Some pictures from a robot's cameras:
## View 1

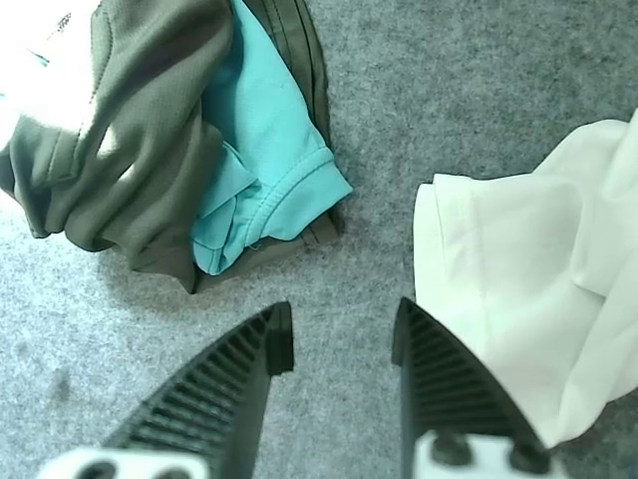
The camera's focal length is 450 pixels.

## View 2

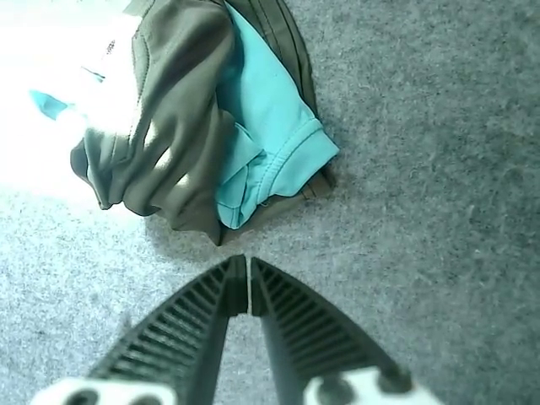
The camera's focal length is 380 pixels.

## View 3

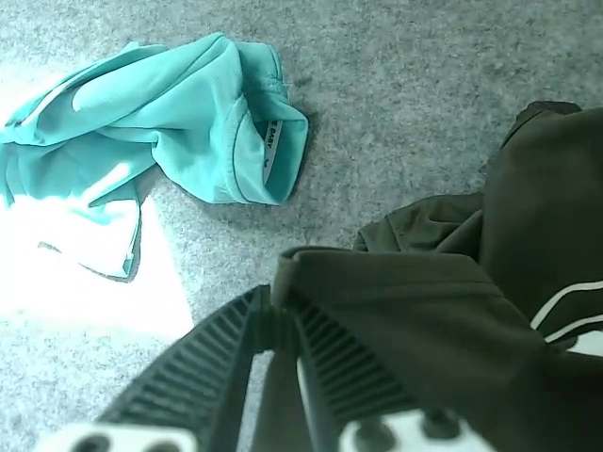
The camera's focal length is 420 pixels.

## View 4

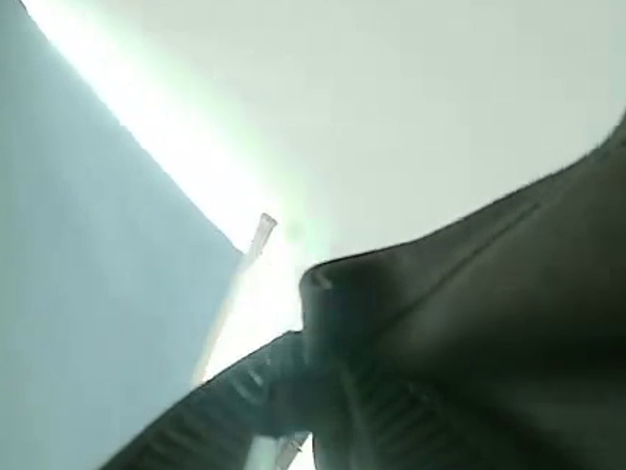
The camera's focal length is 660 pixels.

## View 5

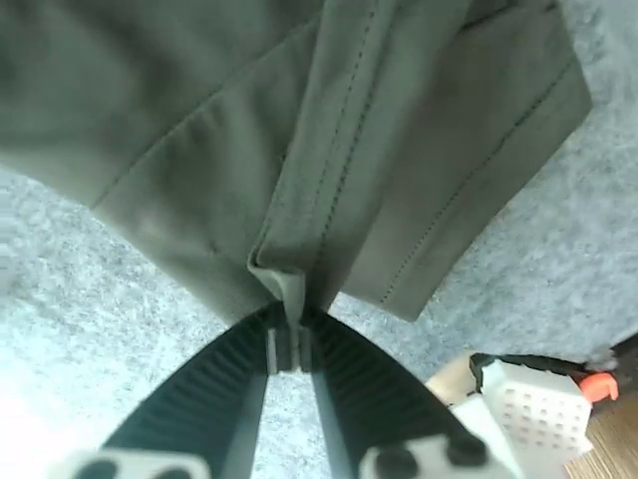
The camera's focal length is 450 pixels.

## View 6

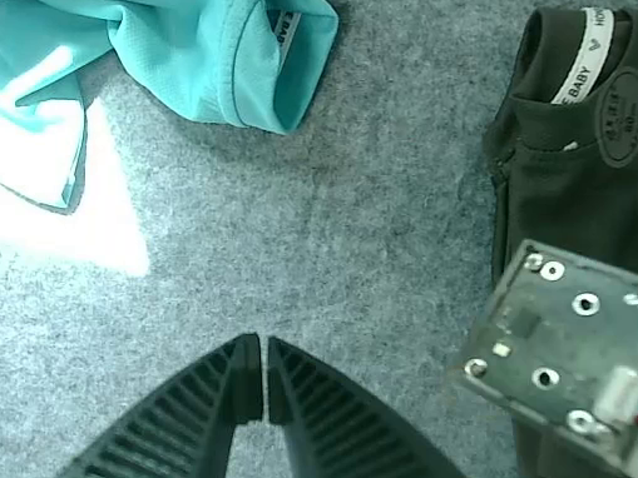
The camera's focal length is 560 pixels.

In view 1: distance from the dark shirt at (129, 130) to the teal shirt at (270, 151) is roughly 7.3 cm
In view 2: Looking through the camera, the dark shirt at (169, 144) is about 21.4 cm away.
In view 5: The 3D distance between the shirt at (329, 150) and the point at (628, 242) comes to 15.5 cm.
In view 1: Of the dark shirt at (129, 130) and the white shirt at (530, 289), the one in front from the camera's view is the dark shirt.
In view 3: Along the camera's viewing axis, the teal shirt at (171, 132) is 26.1 cm out.
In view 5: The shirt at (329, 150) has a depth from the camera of 13.6 cm.
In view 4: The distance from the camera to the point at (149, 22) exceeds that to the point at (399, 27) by 22.5 cm.
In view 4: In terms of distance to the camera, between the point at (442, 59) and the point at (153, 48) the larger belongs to the point at (153, 48).
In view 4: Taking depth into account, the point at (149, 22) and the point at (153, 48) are 3.2 cm apart.
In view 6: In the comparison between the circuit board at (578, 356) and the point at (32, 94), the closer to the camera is the circuit board at (578, 356).
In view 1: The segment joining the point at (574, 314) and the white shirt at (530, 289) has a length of 2.4 cm.
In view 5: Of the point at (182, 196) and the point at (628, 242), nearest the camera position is the point at (182, 196).
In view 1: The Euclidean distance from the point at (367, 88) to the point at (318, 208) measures 8.2 cm.
